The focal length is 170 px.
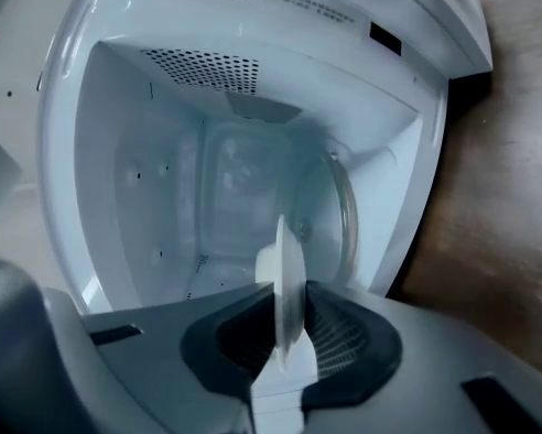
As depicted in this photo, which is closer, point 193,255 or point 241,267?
point 193,255

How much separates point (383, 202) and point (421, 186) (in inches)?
1.10

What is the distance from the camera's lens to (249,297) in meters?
0.085

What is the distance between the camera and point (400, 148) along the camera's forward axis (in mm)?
83

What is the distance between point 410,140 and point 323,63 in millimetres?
71

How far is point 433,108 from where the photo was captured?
0.200 ft

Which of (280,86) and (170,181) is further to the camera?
(170,181)

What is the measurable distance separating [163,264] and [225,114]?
230 mm

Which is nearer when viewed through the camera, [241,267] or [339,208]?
[339,208]

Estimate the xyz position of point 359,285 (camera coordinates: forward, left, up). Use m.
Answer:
(0.117, -0.069, -0.057)

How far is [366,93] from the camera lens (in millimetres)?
68

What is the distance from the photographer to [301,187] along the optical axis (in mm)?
251

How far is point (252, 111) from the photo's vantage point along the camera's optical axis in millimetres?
175

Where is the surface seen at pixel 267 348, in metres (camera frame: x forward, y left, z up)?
(0.090, 0.005, -0.081)

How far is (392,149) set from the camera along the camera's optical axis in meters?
0.089

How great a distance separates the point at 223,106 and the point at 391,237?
8.42 inches

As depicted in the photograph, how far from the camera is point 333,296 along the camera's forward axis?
0.271ft

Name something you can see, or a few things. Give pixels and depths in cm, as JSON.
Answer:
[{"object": "dish", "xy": [285, 293], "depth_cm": 9.8}]
